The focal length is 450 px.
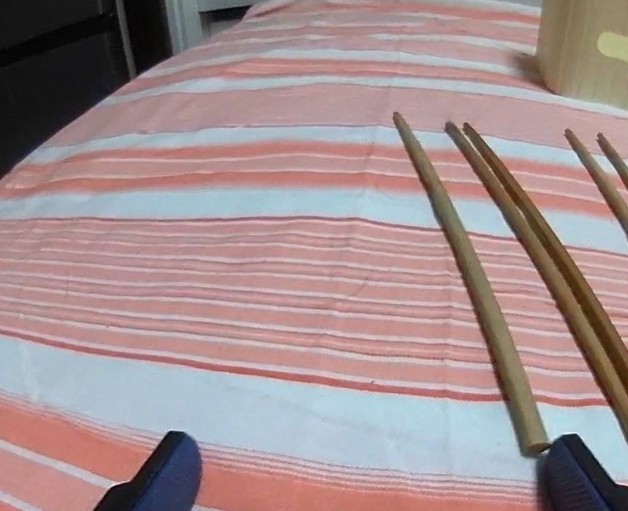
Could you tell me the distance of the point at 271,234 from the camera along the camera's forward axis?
0.189 m

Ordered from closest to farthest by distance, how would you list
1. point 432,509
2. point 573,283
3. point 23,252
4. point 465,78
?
point 432,509 → point 573,283 → point 23,252 → point 465,78

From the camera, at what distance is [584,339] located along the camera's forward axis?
129 mm

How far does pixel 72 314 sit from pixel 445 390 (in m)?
0.142

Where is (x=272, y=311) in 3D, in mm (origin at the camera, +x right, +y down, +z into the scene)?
(-14, 19, 153)

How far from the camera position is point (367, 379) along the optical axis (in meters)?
0.128

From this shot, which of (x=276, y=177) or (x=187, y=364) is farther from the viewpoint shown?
(x=276, y=177)

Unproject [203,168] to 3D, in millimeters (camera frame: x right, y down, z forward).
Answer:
(-62, -49, 246)

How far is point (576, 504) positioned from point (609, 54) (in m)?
0.352

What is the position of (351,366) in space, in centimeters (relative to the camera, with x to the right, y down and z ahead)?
(1.1, 3.3, 13.2)

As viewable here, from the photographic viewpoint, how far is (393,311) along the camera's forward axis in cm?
14.9

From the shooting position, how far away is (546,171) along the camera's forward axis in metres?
0.219

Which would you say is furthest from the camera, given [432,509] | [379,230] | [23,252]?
[23,252]

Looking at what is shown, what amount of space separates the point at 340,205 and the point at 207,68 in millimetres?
302

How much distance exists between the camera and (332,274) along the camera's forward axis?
0.166m

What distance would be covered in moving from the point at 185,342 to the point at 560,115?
0.962ft

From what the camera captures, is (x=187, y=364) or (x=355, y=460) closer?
(x=355, y=460)

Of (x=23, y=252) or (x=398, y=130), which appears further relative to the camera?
(x=398, y=130)

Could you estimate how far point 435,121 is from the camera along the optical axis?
275 millimetres

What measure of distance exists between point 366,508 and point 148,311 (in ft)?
0.345

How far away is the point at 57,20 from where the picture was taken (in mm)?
828

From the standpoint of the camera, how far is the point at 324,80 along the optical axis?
352mm

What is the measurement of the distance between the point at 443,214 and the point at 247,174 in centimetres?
10.4
